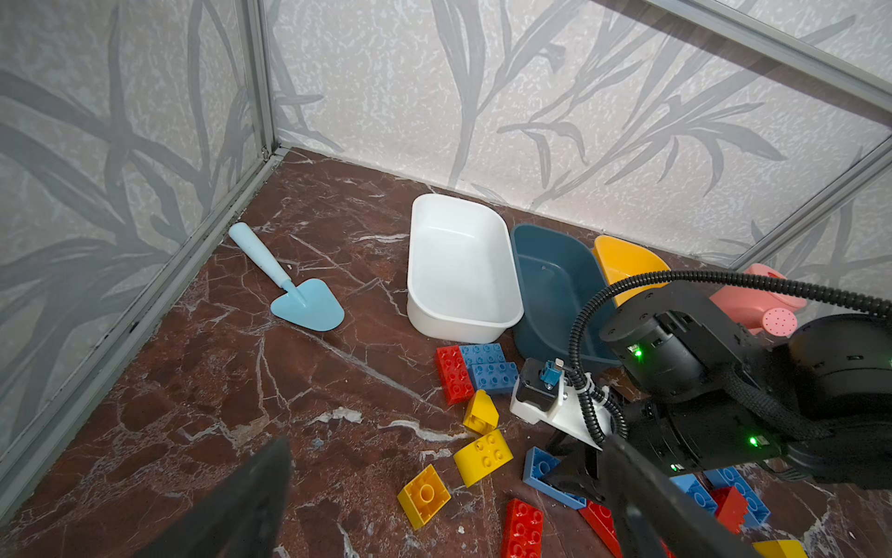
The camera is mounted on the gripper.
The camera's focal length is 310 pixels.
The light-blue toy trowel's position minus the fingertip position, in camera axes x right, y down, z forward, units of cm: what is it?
(-17.5, -1.8, 31.2)

